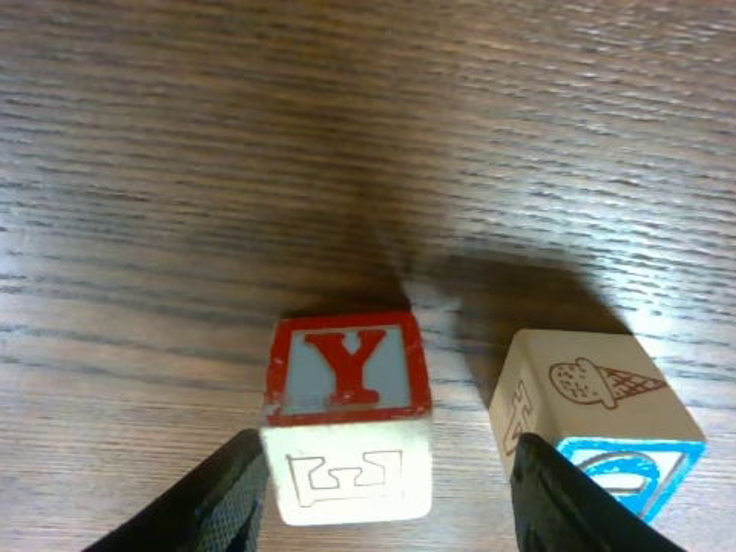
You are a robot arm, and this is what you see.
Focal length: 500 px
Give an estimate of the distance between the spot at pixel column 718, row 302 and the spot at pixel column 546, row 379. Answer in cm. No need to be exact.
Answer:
5
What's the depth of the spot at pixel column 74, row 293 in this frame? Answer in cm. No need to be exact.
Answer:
10
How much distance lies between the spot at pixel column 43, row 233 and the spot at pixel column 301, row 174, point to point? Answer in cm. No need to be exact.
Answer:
5
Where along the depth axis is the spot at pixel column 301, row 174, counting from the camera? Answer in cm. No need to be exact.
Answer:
9
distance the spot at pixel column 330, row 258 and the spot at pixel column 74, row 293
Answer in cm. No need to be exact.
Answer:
5
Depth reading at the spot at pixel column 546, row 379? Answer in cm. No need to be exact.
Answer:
9
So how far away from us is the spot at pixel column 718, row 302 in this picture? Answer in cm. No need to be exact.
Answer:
11
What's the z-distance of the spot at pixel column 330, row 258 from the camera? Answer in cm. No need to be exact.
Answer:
10
